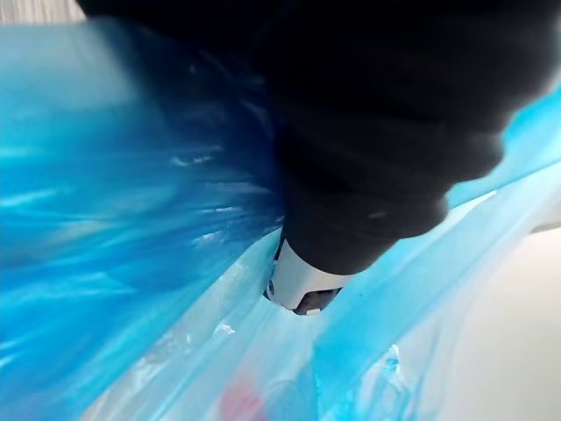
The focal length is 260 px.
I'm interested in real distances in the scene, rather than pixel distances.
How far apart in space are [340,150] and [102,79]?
100 millimetres

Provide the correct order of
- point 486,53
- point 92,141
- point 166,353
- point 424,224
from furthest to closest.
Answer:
point 166,353 → point 92,141 → point 424,224 → point 486,53

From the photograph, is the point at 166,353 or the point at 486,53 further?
the point at 166,353

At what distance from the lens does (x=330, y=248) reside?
0.319ft

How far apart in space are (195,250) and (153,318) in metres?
0.04

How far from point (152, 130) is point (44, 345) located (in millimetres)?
97

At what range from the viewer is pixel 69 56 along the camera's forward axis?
0.322 feet

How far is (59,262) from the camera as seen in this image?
0.351 feet

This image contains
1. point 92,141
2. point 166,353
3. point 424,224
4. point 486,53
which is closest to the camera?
point 486,53

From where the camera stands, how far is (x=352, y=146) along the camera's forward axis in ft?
0.23

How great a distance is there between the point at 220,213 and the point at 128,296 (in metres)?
0.06

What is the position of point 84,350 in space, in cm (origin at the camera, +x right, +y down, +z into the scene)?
(-8.7, 5.7, 11.4)

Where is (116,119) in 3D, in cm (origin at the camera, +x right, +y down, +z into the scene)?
(-7.0, -4.1, 10.8)

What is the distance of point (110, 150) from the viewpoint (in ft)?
0.36

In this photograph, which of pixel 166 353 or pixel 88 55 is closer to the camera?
pixel 88 55

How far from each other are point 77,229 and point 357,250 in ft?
0.37

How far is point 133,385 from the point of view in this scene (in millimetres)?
133

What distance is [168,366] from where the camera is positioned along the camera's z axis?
143 mm

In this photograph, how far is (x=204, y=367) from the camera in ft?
0.53

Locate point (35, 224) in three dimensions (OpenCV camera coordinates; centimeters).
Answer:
(-9.6, 0.2, 10.1)

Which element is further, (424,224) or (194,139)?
(194,139)

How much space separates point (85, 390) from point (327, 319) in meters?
0.14

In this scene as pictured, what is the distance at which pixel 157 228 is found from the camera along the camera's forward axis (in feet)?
0.40
